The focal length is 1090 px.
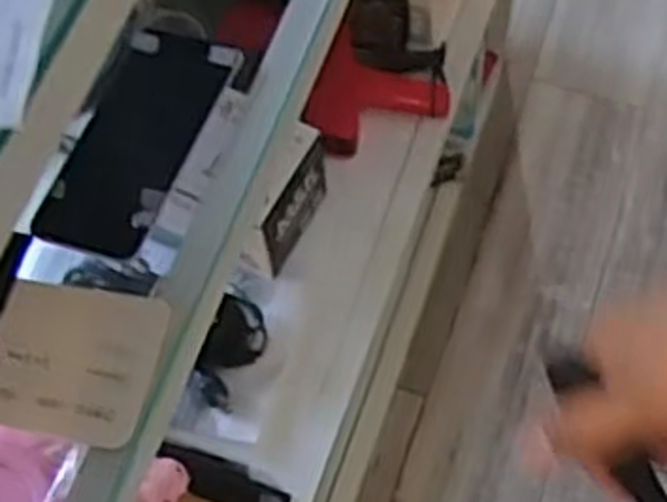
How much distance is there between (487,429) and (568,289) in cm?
18.2

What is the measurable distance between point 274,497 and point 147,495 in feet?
0.348

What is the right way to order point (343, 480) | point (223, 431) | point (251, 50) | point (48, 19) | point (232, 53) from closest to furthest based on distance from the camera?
point (48, 19) → point (232, 53) → point (223, 431) → point (251, 50) → point (343, 480)

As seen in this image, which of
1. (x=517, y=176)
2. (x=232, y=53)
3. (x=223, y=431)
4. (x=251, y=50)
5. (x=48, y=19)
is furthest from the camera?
(x=517, y=176)

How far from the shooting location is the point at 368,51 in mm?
1035

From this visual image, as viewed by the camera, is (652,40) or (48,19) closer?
(48,19)

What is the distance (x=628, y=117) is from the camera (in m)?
1.369

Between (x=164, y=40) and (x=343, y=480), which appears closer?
(x=164, y=40)

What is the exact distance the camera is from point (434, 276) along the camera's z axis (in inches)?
49.68

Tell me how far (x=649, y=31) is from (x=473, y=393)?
0.555 metres

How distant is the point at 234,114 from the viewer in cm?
83.9

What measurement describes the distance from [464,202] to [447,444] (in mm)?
285

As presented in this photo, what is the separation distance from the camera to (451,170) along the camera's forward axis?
1.287 metres

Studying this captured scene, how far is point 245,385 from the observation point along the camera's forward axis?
0.906 meters

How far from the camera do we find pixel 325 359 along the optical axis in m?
0.986

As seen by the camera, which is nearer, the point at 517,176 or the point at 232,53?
the point at 232,53

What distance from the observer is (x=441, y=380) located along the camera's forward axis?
122.9cm

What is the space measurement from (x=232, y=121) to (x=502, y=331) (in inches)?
20.86

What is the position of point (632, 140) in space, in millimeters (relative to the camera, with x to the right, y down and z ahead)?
(373, -138, 1355)

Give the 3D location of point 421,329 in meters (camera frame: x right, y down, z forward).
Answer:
(0.100, 0.089, 1.246)

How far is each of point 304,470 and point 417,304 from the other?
397 millimetres

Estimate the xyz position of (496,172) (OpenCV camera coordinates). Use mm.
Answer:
(195, -94, 1305)

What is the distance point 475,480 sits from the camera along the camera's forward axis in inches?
46.69
